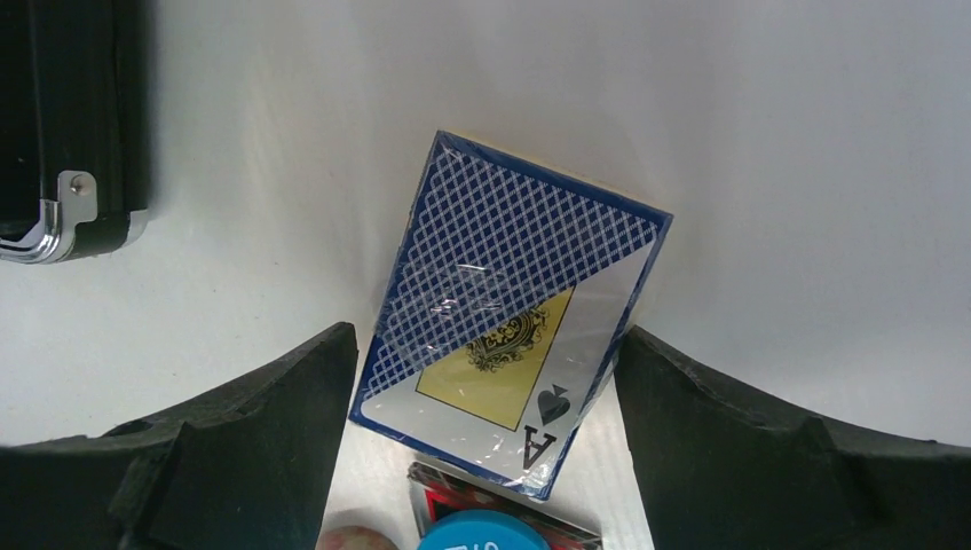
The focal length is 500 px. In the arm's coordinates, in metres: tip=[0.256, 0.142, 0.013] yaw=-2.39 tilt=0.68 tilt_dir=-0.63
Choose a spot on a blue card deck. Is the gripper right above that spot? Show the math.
Blue card deck: pixel (515, 311)
Going straight down, the gripper lands at: (484, 331)
Offset right in the picture ≈ 0.010 m
Offset up in the picture ≈ 0.011 m
Picture right, in the arm's axes = (cos(yaw), sin(yaw)) = (cos(-2.39), sin(-2.39)) = (-0.731, -0.683)
Picture up, in the arm's axes = (-sin(yaw), cos(yaw)) = (0.683, -0.731)
Move = offset right · picture right + offset up · picture up = 0.010 · (-0.731, -0.683) + 0.011 · (0.683, -0.731) = (0.000, -0.015) m
New position = tip + move = (0.256, 0.142) + (0.000, -0.015) = (0.256, 0.127) m
Length of the move = √(0.000² + (-0.015)²) = 0.015 m
Lined up (within 0.02 m)? 0.015 < 0.02, so yes
